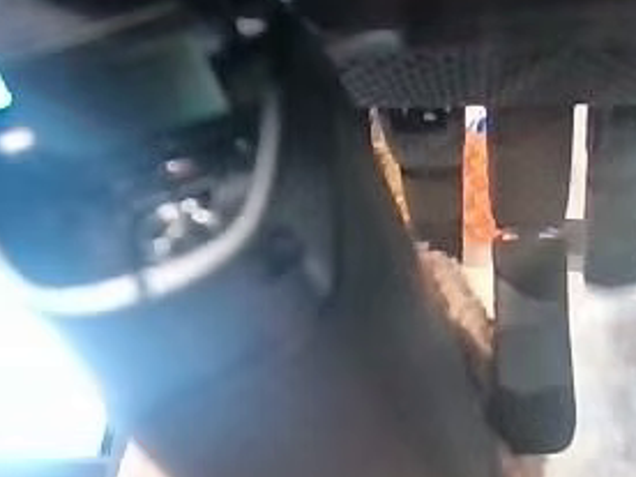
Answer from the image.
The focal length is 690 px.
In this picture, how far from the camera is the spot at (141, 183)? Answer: 6.5 cm.
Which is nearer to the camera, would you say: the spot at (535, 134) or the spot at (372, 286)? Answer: The spot at (372, 286).
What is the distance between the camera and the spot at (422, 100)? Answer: 8.4 cm.
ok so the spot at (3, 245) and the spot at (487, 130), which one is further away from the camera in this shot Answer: The spot at (487, 130).
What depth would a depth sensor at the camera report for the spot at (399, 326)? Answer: 7.7 cm.
